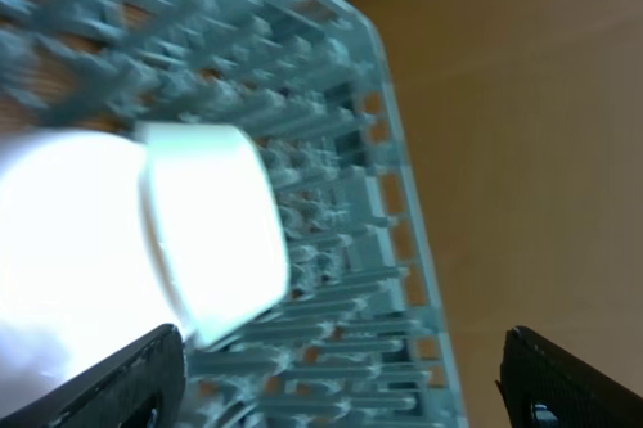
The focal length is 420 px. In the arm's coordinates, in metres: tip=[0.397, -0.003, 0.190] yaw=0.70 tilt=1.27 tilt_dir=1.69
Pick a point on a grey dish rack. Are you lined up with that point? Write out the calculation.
Grey dish rack: at (259, 59)
Spot straight below the gripper: (78, 366)
Error right in the image ≈ 0.110 m
Error up in the image ≈ 0.267 m
Image right, in the arm's axes = (cos(yaw), sin(yaw)) = (cos(0.70), sin(0.70)) = (0.765, 0.644)
Image up, in the arm's axes = (-sin(yaw), cos(yaw)) = (-0.644, 0.765)
Move = error right · image right + error up · image up = 0.110 · (0.765, 0.644) + 0.267 · (-0.644, 0.765) = (-0.088, 0.275) m
Goal = tip + move = (0.397, -0.003) + (-0.088, 0.275) = (0.309, 0.272) m
Length of the move = √((-0.088)² + 0.275²) = 0.289 m
Lined up (within 0.02 m)? 0.289 ≥ 0.02, so no
